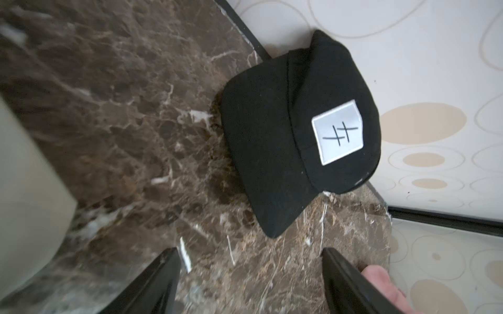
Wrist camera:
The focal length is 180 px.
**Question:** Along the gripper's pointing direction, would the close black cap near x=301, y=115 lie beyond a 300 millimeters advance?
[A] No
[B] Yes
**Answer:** A

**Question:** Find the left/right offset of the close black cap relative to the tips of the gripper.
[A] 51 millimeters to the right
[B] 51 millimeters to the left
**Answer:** A

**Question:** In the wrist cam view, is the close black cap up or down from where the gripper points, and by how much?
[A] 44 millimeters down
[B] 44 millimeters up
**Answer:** B

